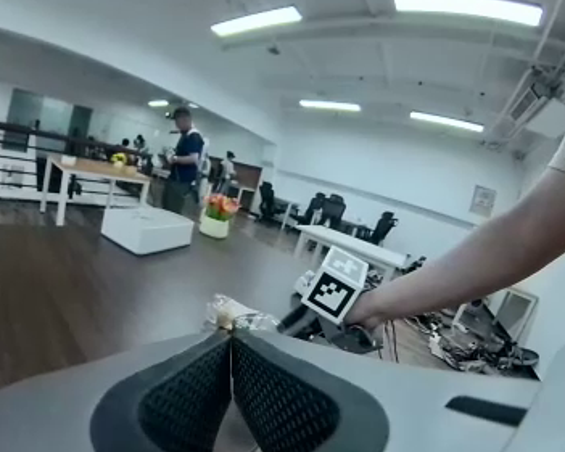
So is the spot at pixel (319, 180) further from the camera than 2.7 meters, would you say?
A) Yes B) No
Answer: A) Yes
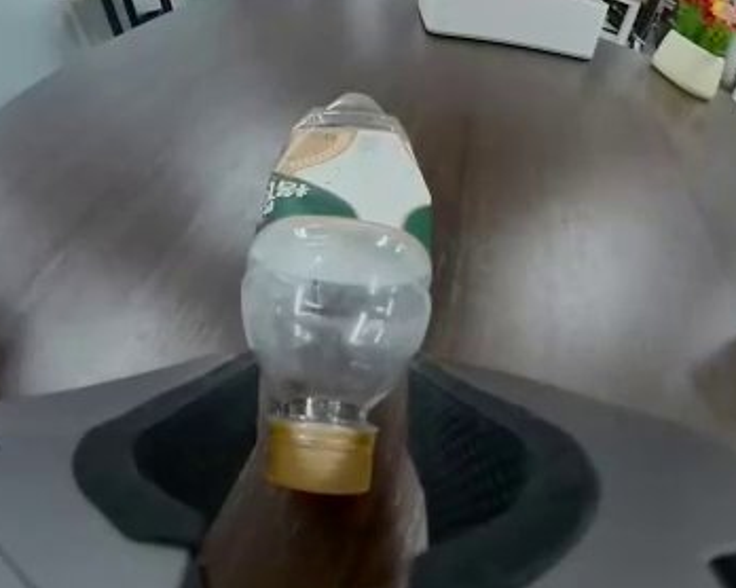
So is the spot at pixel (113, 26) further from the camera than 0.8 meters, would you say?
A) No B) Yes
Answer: B) Yes
